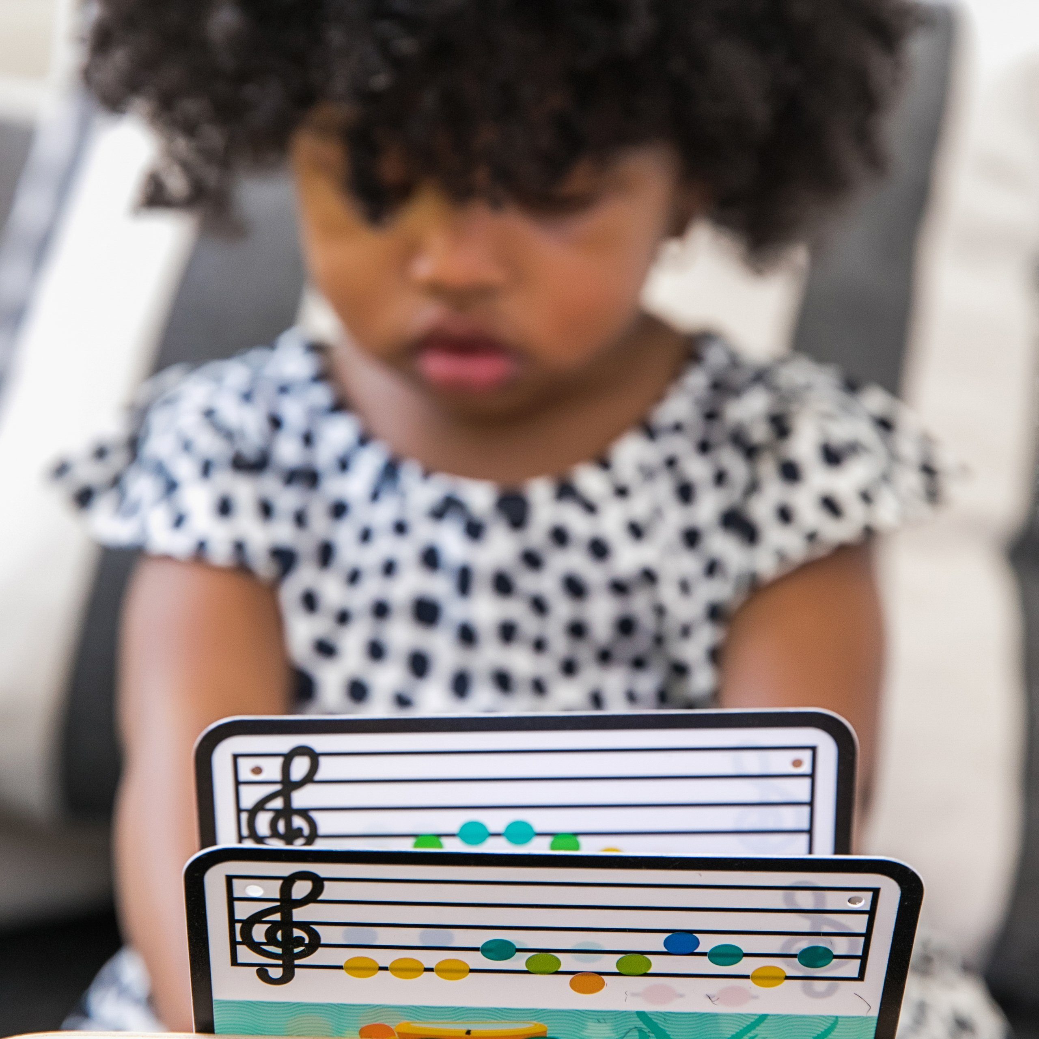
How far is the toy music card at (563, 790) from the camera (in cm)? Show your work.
Edge pixels: (198, 782), (854, 782)
True span ≈ 14.2 cm
Span in pixels = 854 - 198 = 656 px
Focal length ≈ 3740 px
Distance from the camera = focal length · true span / span in pixels = 3740 · 14.2 / 656 = 81.0 cm
